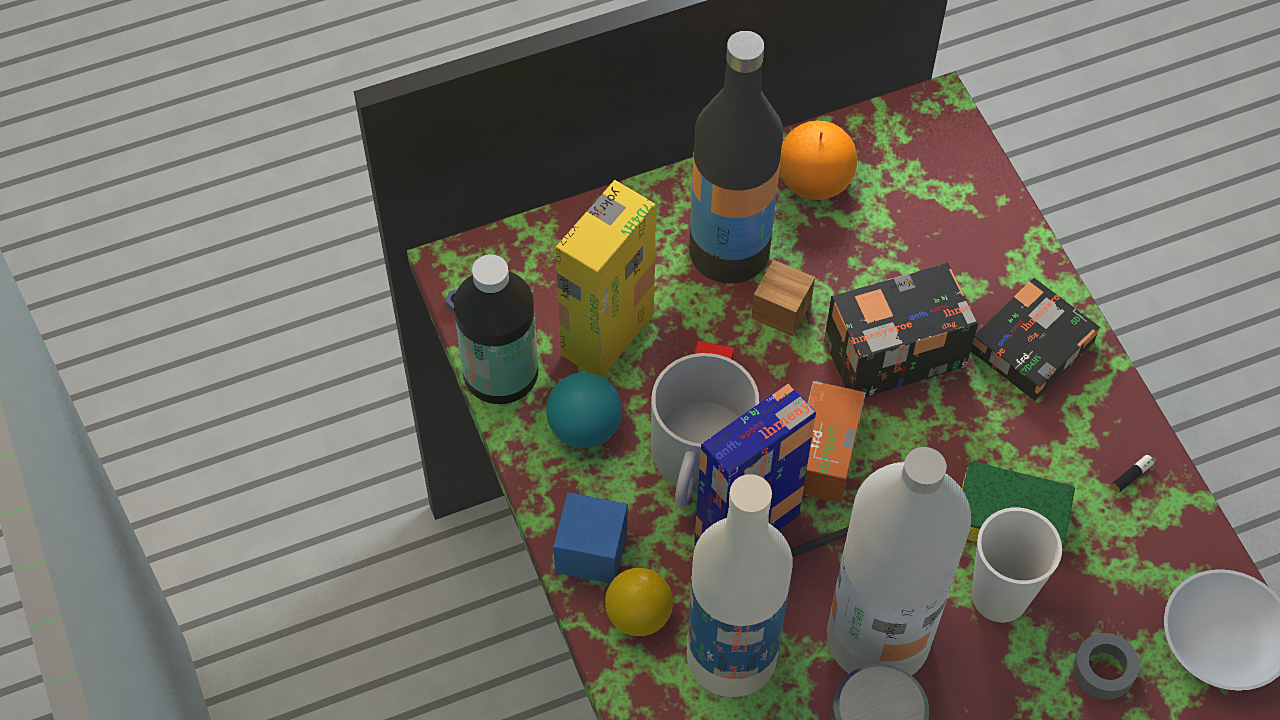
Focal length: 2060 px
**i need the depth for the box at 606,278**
5.7ft

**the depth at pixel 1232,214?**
9.1ft

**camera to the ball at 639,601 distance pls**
5.5ft

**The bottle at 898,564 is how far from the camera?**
5.0ft

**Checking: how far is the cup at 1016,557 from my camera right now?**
5.7ft

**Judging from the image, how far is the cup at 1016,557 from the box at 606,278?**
1.4ft

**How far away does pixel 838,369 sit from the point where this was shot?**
6.1ft

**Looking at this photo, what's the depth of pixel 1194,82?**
9.5ft

